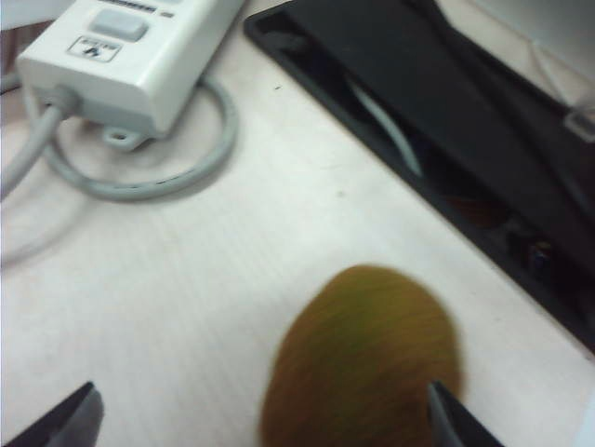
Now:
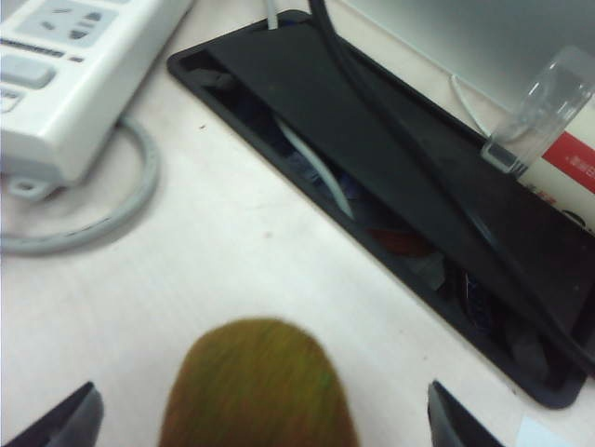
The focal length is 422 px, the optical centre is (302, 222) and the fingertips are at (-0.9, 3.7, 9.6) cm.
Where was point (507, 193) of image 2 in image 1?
[589, 163]
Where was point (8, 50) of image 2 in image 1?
[106, 5]
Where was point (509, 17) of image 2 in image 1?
out of view
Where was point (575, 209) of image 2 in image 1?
out of view
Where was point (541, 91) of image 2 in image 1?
out of view
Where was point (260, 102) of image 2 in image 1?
[335, 65]
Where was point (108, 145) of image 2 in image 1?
[190, 103]
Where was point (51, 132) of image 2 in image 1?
[148, 82]
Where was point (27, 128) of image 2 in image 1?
[126, 78]
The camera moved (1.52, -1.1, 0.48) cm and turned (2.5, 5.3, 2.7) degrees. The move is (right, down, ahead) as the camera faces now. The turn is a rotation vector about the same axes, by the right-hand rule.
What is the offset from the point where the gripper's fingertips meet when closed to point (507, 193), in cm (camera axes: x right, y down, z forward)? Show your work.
In image 1: (589, 163)
Lens distortion: small
Corrected for the turn = (589, 163) rotated by (-2.5, -5.3, -2.7) degrees = (531, 173)
Disparity in x = 531 - 507 = 24 px
Pixels from centre = 531 - 302 = 229 px
Depth = (focal length * move right - pixels from centre * move ahead) / disparity = (422 * 1.52 - 229 * 0.48) / 24 = (641.44 - 109.92) / 24 = 531.52 / 24 = 22.1 cm
Right of the camera = (x - centre x) * depth / focal length = (507 - 302) * 22.1 / 422 = 10.7 cm
Down from the camera = (y - centre y) * depth / focal length = (193 - 222) * 22.1 / 422 = -1.5 cm
Offset = (right, down, depth) - fingertips = (10.7, -1.5, 22.1) - (-0.9, 3.7, 9.6) = (11.6, -5.2, 12.5) cm
Between the fingers? no
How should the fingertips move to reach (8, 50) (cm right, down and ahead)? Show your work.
In image 1: (106, 5)
Lens distortion: small
Corrected for the turn = (106, 5) rotated by (-2.5, -5.3, -2.7) degrees = (51, 28)
Disparity in x = 51 - 8 = 43 px
Pixels from centre = 51 - 302 = -251 px
Depth = (focal length * move right - pixels from centre * move ahead) / disparity = (422 * 1.52 - (-251) * 0.48) / 43 = (641.44 - (-120.48)) / 43 = 761.92 / 43 = 17.7 cm
Right of the camera = (x - centre x) * depth / focal length = (8 - 302) * 17.7 / 422 = -12.3 cm
Down from the camera = (y - centre y) * depth / focal length = (50 - 222) * 17.7 / 422 = -7.2 cm
Offset = (right, down, depth) - fingertips = (-12.3, -7.2, 17.7) - (-0.9, 3.7, 9.6) = (-11.4, -10.9, 8.1) cm
Between the fingers? no
